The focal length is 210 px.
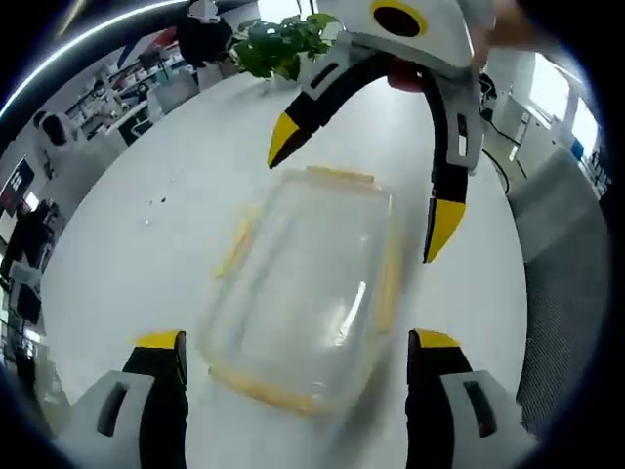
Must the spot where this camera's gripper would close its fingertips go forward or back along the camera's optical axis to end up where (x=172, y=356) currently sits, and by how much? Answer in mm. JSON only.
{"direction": "back", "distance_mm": 59}

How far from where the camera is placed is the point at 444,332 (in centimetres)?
15.2

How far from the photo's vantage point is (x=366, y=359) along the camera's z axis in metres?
0.153

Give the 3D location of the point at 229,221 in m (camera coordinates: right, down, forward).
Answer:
(-0.099, -0.020, 0.256)

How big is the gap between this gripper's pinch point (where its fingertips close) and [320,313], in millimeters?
64

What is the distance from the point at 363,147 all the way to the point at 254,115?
0.992ft

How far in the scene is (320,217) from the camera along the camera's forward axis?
24.3 centimetres

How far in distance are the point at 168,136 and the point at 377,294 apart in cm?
70.6

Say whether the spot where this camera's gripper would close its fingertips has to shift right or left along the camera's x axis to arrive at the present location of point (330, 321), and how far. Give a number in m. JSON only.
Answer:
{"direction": "right", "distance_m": 0.026}

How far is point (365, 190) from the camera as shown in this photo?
0.262m

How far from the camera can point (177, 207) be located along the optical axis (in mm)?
290

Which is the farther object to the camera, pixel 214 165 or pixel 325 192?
pixel 214 165

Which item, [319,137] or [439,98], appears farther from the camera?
[319,137]

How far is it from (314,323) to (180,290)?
0.161 metres

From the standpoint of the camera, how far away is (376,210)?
0.790ft

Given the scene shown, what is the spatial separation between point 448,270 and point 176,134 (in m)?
0.724

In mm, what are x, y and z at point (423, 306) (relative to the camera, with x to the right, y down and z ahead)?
(116, 69, 171)

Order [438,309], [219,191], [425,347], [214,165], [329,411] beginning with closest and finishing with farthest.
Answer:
1. [425,347]
2. [329,411]
3. [438,309]
4. [219,191]
5. [214,165]

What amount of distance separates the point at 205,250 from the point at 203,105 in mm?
724

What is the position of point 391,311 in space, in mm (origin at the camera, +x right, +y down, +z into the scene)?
(81, 70, 174)

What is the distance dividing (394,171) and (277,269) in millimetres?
218

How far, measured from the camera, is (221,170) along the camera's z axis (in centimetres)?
32.5

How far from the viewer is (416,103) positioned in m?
0.448

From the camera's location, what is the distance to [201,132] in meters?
0.448

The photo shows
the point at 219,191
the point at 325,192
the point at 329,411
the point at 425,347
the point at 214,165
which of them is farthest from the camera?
the point at 214,165

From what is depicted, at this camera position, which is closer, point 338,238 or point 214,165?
point 338,238

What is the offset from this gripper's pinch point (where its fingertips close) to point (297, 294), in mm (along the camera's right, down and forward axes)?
(-5, 6, 71)
